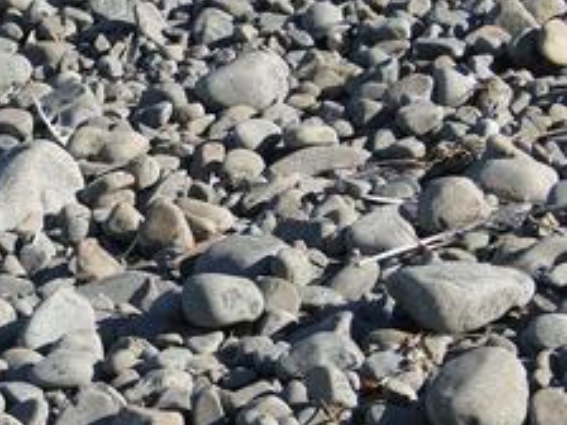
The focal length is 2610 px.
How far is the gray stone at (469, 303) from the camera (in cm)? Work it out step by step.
Edge pixels: (387, 289), (534, 289)
True size ≈ 22.4 cm
Size in the image = 534 − 387 = 147 px
Depth = focal length × true size ÷ size in the image = 2610 × 22.4 ÷ 147 = 397.7 cm
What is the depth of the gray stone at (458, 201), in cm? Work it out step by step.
Edge pixels: (417, 205), (490, 205)
True size ≈ 11.9 cm
Size in the image = 490 − 417 = 73 px
Depth = focal length × true size ÷ size in the image = 2610 × 11.9 ÷ 73 = 425.5 cm
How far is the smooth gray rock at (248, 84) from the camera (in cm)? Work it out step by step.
Edge pixels: (205, 105), (286, 63)
True size ≈ 16.7 cm
Size in the image = √((286 − 205)² + (105 − 63)²) = 91 px
Depth = focal length × true size ÷ size in the image = 2610 × 16.7 ÷ 91 = 479.0 cm
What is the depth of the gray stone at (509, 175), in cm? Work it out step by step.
Edge pixels: (475, 164), (547, 200)
True size ≈ 13.4 cm
Size in the image = √((547 − 475)² + (200 − 164)²) = 80 px
Depth = focal length × true size ÷ size in the image = 2610 × 13.4 ÷ 80 = 437.2 cm
